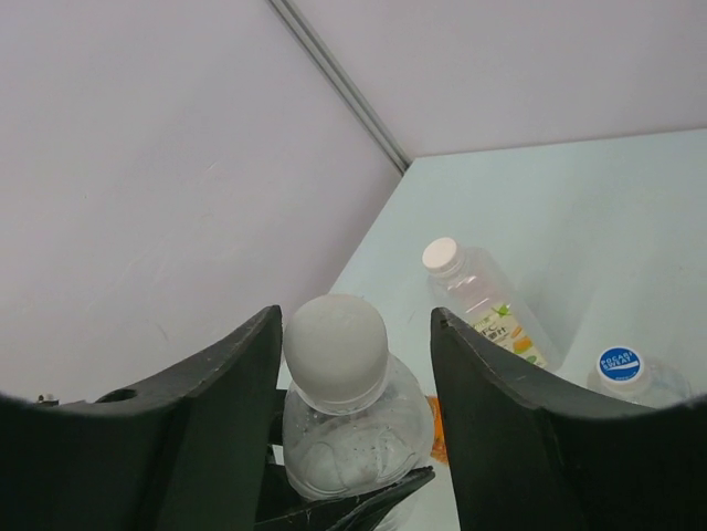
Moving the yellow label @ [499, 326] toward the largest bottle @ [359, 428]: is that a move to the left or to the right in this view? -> Left.
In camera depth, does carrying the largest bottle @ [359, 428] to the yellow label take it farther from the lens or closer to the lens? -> Farther.
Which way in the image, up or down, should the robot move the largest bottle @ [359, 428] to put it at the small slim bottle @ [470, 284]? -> Up.
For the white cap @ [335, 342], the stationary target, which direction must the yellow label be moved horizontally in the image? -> Left.
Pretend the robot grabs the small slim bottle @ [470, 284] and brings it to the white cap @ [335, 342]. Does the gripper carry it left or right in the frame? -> Left.
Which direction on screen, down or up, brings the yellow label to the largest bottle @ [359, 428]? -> Down.
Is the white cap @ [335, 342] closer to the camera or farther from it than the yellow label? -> Closer.
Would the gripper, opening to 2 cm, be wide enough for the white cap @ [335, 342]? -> No.
